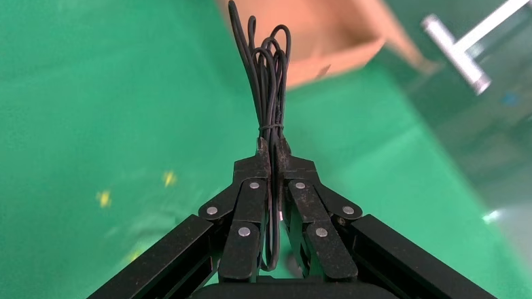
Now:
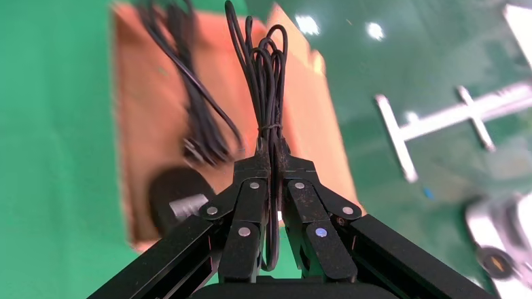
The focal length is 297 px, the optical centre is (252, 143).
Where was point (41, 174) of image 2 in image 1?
[184, 57]
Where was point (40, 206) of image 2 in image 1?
[191, 76]
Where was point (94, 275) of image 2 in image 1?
[238, 114]
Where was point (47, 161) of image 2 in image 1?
[185, 49]
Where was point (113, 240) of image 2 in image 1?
[242, 93]
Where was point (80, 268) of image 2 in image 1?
[228, 110]
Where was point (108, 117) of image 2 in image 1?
[212, 18]
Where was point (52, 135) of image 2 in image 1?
[182, 34]
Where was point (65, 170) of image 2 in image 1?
[198, 54]
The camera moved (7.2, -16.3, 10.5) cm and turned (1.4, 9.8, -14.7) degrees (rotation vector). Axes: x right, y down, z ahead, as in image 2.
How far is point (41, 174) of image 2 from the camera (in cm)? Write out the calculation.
Match in image 1: (184, 57)
Lens distortion: small
Corrected for the turn = (184, 57) rotated by (-1.4, -9.8, 14.7) degrees = (154, 39)
Shift in y = 39 - 174 = -135 px
Pixels from centre = 39 - 143 = -104 px
Depth = (focal length · move down - pixels from centre · move ahead) / shift = (297 · (-16.3) - (-104) · 10.5) / (-135) = (-4841.1 - (-1092)) / (-135) = -3749.1 / (-135) = 27.8 cm
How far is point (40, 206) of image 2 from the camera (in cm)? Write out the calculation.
Match in image 1: (191, 76)
Lens distortion: small
Corrected for the turn = (191, 76) rotated by (-1.4, -9.8, 14.7) degrees = (156, 60)
Shift in y = 60 - 206 = -146 px
Pixels from centre = 60 - 143 = -83 px
Depth = (focal length · move down - pixels from centre · move ahead) / shift = (297 · (-16.3) - (-83) · 10.5) / (-146) = (-4841.1 - (-871.5)) / (-146) = -3969.6 / (-146) = 27.2 cm
